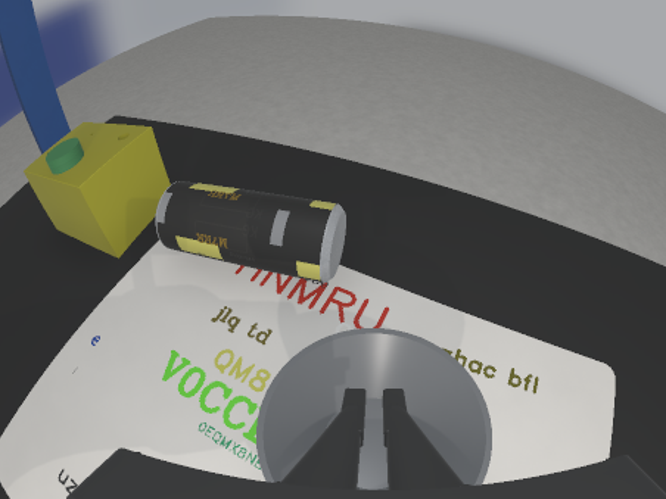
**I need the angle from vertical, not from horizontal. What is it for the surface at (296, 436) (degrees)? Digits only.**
41

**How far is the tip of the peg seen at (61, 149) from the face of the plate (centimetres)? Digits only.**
1.3

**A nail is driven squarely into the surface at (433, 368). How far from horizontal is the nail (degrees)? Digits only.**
41

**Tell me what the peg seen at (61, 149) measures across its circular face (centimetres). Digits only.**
3.4

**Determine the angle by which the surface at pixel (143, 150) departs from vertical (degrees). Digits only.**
0

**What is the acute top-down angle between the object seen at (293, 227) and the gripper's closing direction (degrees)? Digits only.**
10

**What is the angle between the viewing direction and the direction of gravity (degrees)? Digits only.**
42

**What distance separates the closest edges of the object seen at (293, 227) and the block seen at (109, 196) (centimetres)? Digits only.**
4.6

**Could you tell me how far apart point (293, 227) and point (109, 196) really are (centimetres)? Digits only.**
15.9

